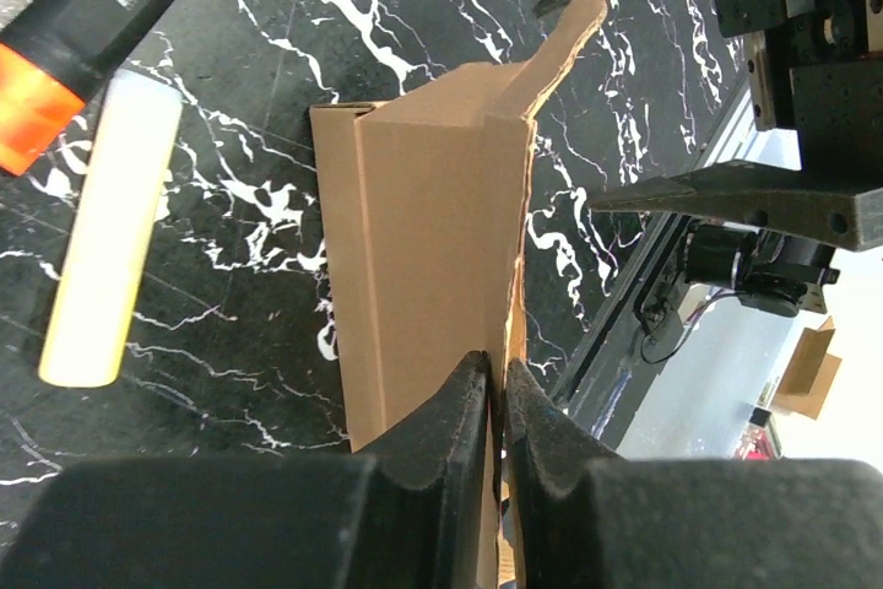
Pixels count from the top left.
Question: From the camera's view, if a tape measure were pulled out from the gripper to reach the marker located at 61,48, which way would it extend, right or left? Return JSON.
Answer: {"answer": "left"}

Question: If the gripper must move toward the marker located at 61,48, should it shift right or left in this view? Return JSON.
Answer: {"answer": "left"}

